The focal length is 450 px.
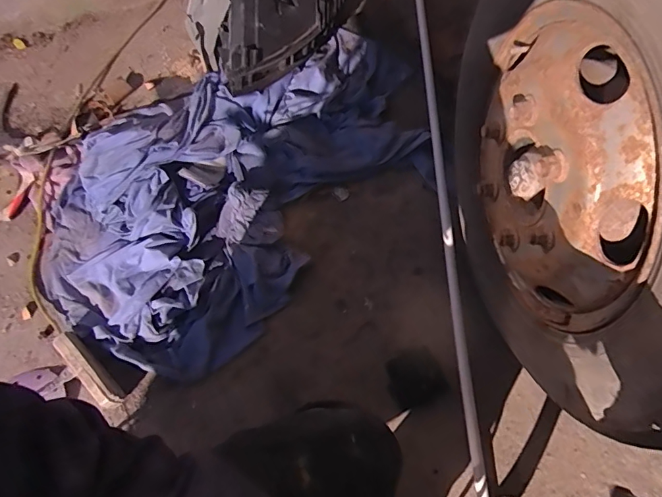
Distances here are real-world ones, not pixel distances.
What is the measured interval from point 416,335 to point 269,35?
0.71m

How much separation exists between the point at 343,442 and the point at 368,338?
34.5 cm

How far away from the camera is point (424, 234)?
982 mm

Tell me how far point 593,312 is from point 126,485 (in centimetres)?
55.6

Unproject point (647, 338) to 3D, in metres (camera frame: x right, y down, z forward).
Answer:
(0.321, 0.091, 0.459)

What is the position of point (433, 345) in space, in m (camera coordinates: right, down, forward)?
(0.198, 0.186, 0.872)

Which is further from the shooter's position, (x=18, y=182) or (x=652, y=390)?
(x=18, y=182)

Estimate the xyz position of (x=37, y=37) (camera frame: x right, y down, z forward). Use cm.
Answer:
(-79.2, -57.0, 122.4)

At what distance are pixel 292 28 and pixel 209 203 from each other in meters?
0.44

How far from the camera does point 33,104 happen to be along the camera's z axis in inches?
45.44

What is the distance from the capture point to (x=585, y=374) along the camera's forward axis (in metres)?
0.58

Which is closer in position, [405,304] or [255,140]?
[405,304]

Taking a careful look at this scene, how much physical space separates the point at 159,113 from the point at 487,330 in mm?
892

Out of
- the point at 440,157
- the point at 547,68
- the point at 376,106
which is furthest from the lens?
the point at 376,106

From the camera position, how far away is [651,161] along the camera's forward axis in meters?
0.45

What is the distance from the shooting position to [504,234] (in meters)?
0.69

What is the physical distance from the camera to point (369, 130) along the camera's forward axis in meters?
1.05

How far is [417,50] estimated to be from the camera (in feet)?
3.63

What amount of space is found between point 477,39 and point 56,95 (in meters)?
1.03

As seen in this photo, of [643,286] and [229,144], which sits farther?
[229,144]

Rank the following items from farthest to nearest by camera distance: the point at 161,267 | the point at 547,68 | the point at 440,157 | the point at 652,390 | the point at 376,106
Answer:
the point at 376,106
the point at 440,157
the point at 161,267
the point at 547,68
the point at 652,390

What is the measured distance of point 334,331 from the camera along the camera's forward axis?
3.016 feet

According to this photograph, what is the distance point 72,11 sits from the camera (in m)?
1.30
